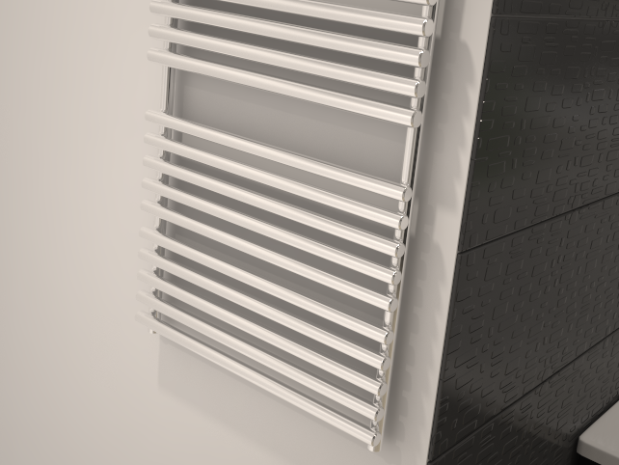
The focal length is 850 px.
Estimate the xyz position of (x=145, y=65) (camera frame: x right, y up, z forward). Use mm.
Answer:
(-253, 259, 1328)

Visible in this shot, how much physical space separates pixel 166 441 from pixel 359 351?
1.71 ft

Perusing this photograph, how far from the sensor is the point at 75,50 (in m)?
1.44

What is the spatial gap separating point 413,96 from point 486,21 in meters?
0.12

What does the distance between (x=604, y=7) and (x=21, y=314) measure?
120 cm

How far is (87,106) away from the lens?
1446 mm

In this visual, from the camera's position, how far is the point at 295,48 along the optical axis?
3.67 feet

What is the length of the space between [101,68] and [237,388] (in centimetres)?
56

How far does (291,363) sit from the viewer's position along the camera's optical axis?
117 centimetres

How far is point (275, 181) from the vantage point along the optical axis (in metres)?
1.12

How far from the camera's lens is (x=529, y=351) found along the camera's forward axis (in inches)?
49.2

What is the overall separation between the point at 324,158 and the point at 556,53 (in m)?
0.33

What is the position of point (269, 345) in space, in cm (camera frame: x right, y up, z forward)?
(-6, -16, 125)

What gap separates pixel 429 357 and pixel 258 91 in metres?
0.43

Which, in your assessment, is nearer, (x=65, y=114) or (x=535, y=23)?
(x=535, y=23)

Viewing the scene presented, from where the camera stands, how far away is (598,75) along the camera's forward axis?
1.18 metres

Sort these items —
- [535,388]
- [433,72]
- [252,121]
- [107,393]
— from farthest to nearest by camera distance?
[107,393], [535,388], [252,121], [433,72]

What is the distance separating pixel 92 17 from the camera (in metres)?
1.39

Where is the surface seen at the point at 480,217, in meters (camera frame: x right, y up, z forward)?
(0.21, 0.02, 1.02)

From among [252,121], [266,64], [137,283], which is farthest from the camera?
[137,283]

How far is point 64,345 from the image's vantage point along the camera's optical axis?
1.62 meters

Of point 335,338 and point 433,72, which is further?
point 335,338

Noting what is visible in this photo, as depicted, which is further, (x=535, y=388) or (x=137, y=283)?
(x=137, y=283)
